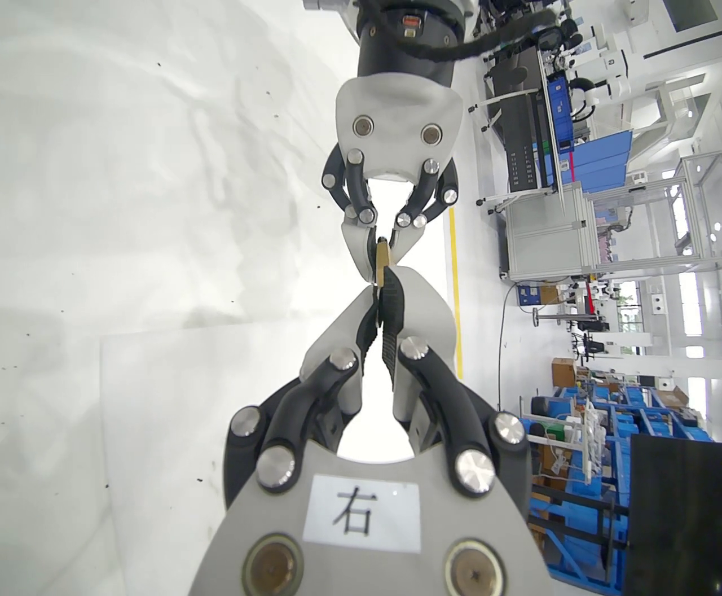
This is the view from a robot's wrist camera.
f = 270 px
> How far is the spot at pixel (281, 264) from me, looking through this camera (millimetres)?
255mm, roughly.
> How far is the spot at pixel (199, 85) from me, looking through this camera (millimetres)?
214mm, roughly.
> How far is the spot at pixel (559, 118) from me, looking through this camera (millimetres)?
2437mm, roughly.
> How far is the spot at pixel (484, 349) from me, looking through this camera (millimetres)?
2520mm, roughly.
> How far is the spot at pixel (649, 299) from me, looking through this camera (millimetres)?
4979mm, roughly.
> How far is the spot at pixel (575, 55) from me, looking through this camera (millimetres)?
3268mm, roughly.
